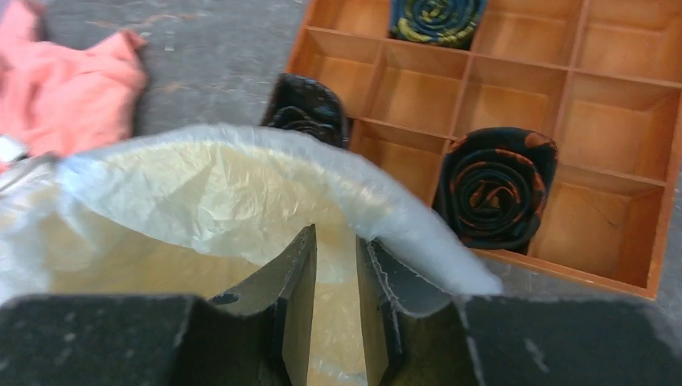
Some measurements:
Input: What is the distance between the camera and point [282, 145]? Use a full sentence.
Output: Measured from the camera, point [282, 145] is 5.6 inches away.
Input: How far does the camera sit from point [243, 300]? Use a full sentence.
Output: Point [243, 300] has a depth from the camera of 2.8 inches.
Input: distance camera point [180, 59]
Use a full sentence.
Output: Along the camera's viewing axis, point [180, 59] is 17.3 inches out.
